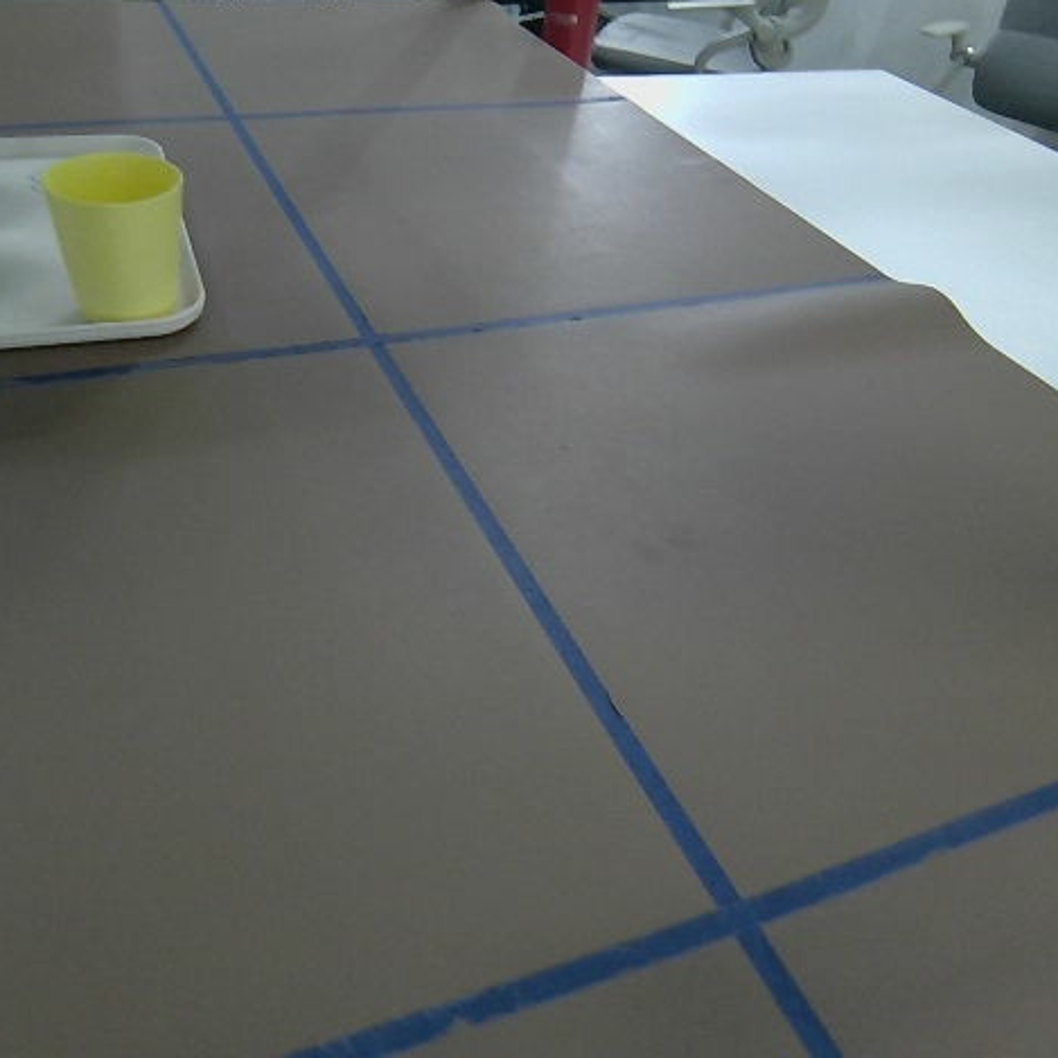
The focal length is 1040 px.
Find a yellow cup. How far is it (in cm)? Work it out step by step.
Location: (113, 201)
Edge pixels: (111, 152), (111, 319)
Span in the image = 319 - 152 = 167 px
Real span ~ 9.8 cm
Depth = focal length * real span / span in the image = 1040 * 9.8 / 167 = 61.0 cm
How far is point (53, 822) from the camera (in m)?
0.361
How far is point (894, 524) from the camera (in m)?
0.533
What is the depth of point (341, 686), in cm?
41.9
